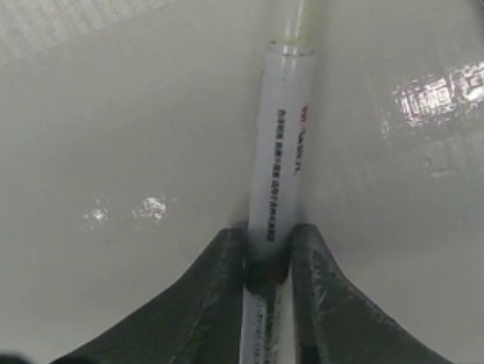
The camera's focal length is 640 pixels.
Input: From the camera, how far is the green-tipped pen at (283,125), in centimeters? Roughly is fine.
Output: 13
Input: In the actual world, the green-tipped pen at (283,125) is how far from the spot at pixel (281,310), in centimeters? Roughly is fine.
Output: 5
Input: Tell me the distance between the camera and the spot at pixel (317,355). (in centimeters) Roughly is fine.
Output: 8
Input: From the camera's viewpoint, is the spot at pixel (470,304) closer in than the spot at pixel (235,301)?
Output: no
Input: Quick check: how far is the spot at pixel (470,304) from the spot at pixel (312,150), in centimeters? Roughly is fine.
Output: 6
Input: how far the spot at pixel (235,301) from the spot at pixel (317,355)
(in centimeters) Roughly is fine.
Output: 4
